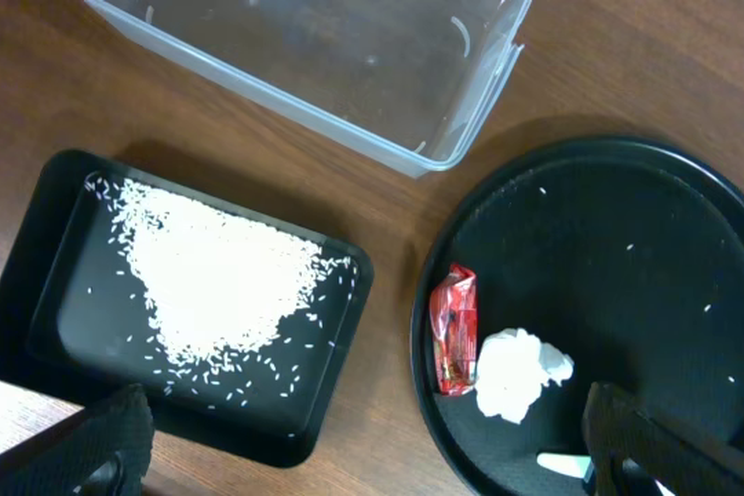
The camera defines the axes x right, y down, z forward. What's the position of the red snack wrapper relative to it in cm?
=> [6.7, 4.7, 38.3]
